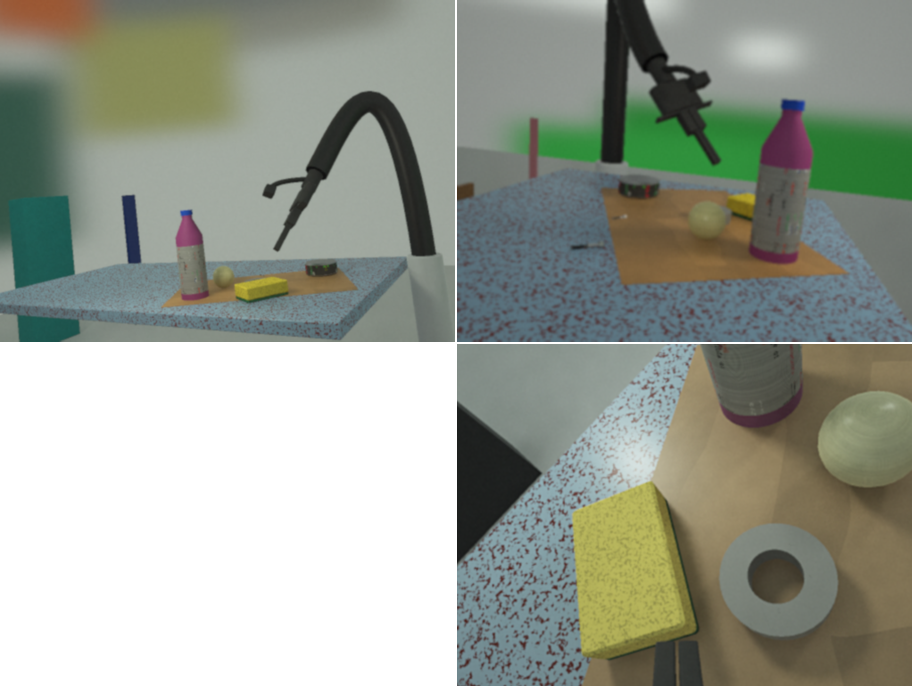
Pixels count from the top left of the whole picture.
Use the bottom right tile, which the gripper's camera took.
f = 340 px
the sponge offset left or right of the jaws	Left 28 millimeters.
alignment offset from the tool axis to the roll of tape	Right 70 millimeters, then up 13 millimeters.
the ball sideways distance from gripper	Right 105 millimeters.
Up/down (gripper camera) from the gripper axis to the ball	Up.
